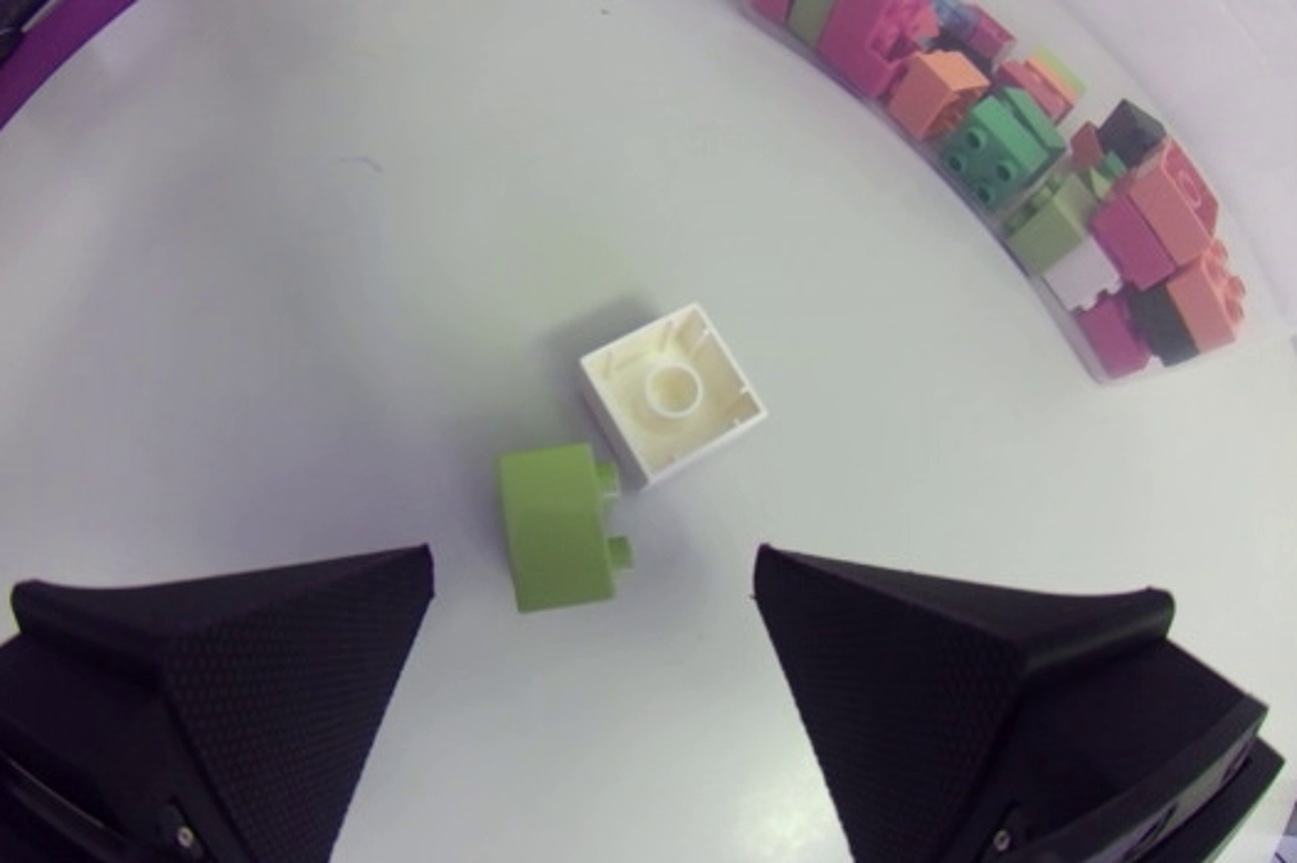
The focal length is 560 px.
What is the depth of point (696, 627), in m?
0.132
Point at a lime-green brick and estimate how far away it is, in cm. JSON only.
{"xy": [556, 482], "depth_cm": 10.8}
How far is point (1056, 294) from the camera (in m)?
0.157
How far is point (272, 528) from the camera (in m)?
0.132
